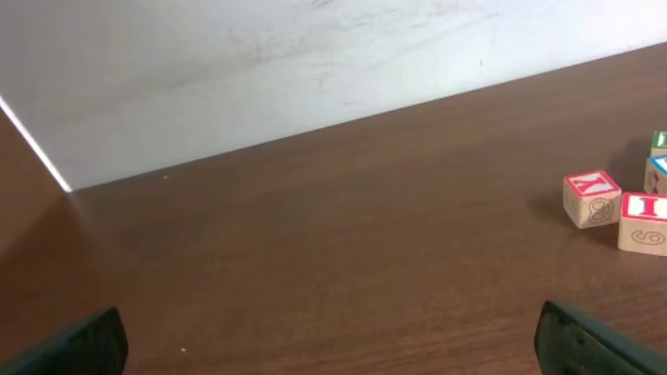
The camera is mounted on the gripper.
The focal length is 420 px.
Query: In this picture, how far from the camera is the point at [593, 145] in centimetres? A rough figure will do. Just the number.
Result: 42
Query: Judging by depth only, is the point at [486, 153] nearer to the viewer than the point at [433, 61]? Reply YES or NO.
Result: YES.
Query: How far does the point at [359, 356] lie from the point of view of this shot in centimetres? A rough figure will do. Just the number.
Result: 29
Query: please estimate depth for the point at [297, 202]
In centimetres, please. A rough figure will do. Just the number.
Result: 49
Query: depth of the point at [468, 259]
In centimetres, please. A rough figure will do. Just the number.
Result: 34
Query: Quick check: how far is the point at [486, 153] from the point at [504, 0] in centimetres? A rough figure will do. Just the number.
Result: 23
